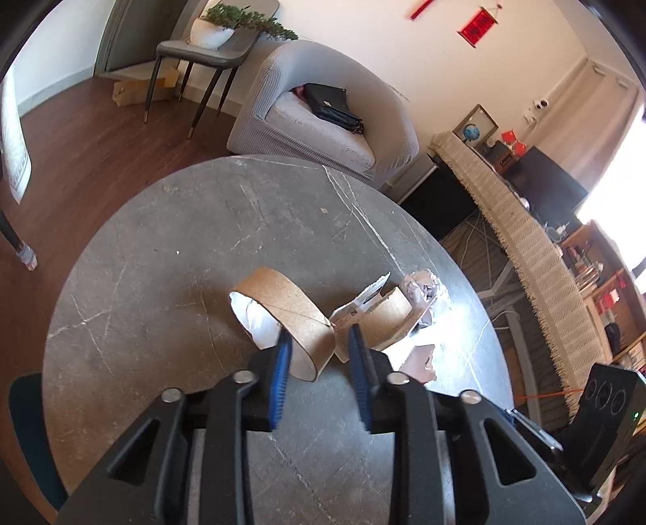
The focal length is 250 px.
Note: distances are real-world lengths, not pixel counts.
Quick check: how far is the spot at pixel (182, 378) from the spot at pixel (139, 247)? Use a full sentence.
The distance separating the spot at pixel (182, 378) and the spot at pixel (139, 247) is roughly 7.8 centimeters.
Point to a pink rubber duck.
I don't see a pink rubber duck.
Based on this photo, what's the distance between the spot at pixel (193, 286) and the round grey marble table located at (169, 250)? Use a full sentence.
The real-world distance between the spot at pixel (193, 286) and the round grey marble table located at (169, 250) is approximately 2.8 centimeters.
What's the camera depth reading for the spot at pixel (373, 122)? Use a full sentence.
The spot at pixel (373, 122) lies at roughly 103.1 centimeters from the camera.
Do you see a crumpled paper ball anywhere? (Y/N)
Y
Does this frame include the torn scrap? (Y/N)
Y
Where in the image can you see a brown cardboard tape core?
(278, 301)
